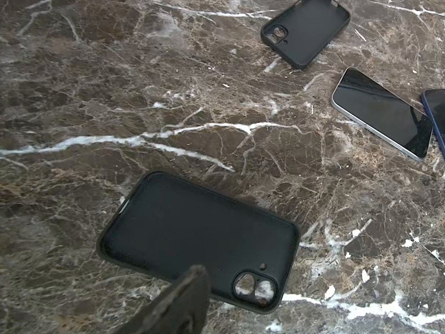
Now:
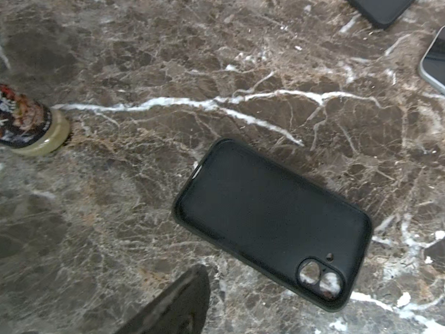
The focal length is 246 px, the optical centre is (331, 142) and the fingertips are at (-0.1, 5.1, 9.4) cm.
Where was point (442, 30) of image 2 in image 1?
[348, 70]
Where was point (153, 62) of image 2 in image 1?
[70, 102]
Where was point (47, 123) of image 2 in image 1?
out of view
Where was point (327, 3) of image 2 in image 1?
[251, 47]
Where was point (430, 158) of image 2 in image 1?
[344, 171]
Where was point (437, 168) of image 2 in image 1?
[351, 179]
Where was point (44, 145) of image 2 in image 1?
out of view
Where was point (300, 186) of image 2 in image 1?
[232, 207]
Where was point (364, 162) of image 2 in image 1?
[290, 180]
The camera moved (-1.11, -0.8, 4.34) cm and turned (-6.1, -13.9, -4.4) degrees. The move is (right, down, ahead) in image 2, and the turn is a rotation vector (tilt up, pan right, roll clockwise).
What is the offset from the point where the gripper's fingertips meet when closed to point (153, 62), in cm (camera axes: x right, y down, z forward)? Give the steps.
Match in image 1: (70, 102)
Lens distortion: small
Without the rotation = (70, 102) rotated by (6.1, 13.9, 4.4) degrees = (172, 70)
Shift in x = 172 − 153 = 19 px
Pixels from centre = 172 − 331 = -159 px
Depth = (focal length × move right − pixels from centre × move ahead) / shift = (246 × (-1.11) − (-159) × 4.34) / 19 = (-273.06 − (-690.06)) / 19 = 417 / 19 = 21.9 cm
Right of the camera ≈ -15.8 cm
Down from the camera ≈ -6.7 cm
From the fingertips = (right, down, depth) − fingertips = (-15.8, -6.7, 21.9) − (-0.1, 5.1, 9.4) = (-15.7, -11.8, 12.5) cm
Is that point where the fingertips would close? no
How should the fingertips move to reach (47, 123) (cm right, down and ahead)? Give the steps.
Match in image 1: out of view, so can't triangulate
Estimated depth ≈ 18.3 cm
Right of the camera ≈ -21.3 cm
Down from the camera ≈ -1.3 cm
From the fingertips = (right, down, depth) − fingertips = (-21.3, -1.3, 18.3) − (-0.1, 5.1, 9.4) = (-21.2, -6.4, 8.9) cm
Is that point where the fingertips would close? no
